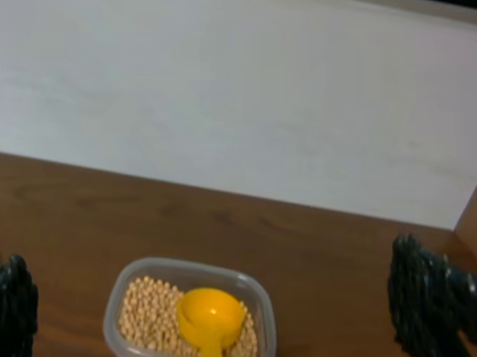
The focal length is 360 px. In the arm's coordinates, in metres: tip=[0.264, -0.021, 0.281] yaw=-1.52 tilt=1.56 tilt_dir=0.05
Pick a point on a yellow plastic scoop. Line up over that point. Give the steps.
Yellow plastic scoop: at (210, 311)
Where the gripper would land: below the image
Gap right in the image ≈ 0.049 m
Gap up in the image ≈ 0.193 m
Image right, in the arm's axes = (cos(yaw), sin(yaw)) = (cos(-1.52), sin(-1.52)) = (0.051, -0.999)
Image up, in the arm's axes = (-sin(yaw), cos(yaw)) = (0.999, 0.051)
Move = gap right × image right + gap up × image up = 0.049 × (0.051, -0.999) + 0.193 × (0.999, 0.051) = (0.195, -0.039) m
New position = tip + move = (0.264, -0.021) + (0.195, -0.039) = (0.459, -0.060) m
Distance to move = √(0.195² + (-0.039)²) = 0.199 m
Lined up before the move (within 0.02 m)? 0.199 ≥ 0.02, so no
